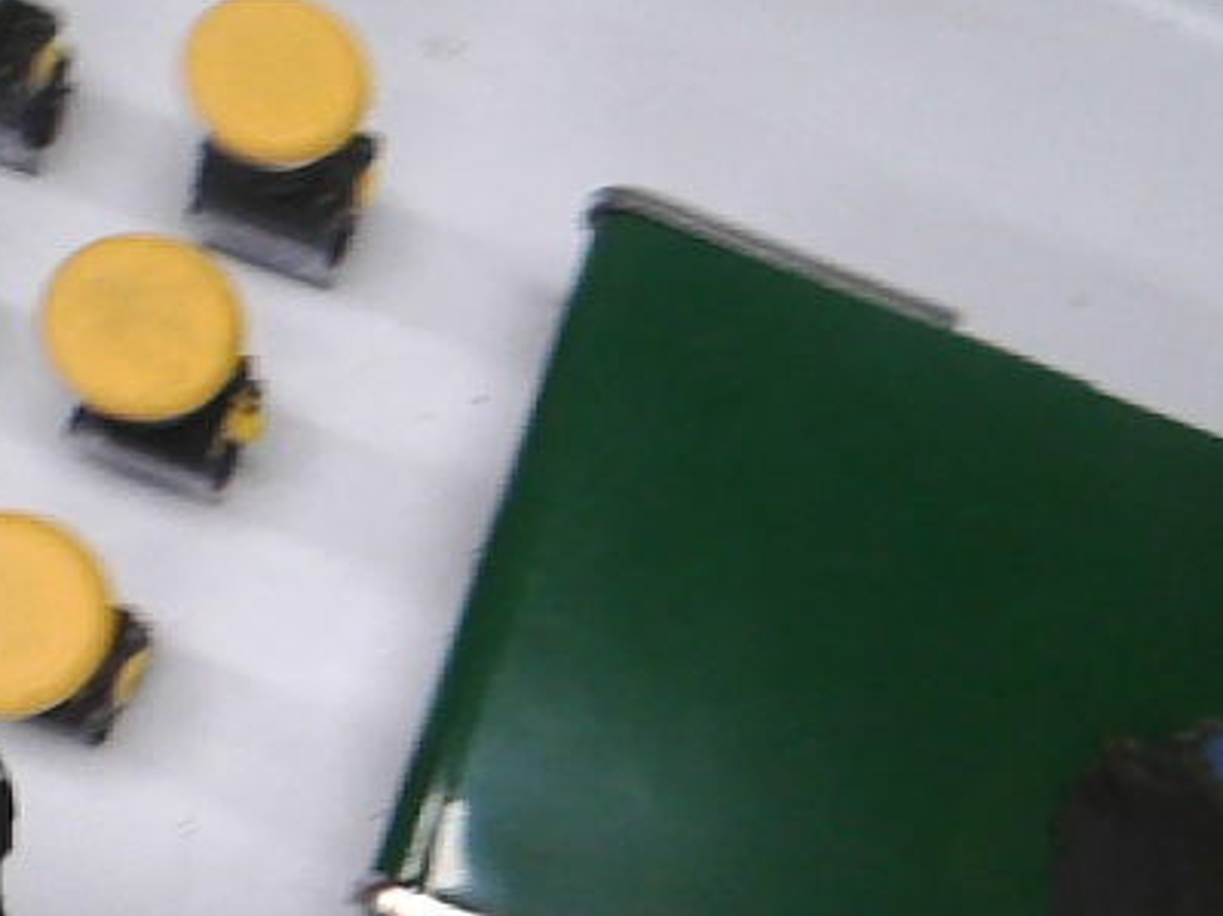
* **the smooth domed yellow-capped button located at [139, 314] distance from lens:** 286mm
* **camera-to-yellow button located at [277, 71] distance:** 304mm
